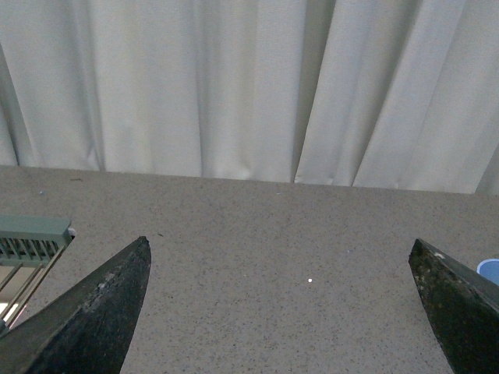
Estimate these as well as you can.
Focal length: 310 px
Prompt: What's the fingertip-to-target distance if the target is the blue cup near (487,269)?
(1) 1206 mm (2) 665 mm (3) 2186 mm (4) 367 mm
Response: 4

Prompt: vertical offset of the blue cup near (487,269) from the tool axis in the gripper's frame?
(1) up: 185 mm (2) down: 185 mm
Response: 2

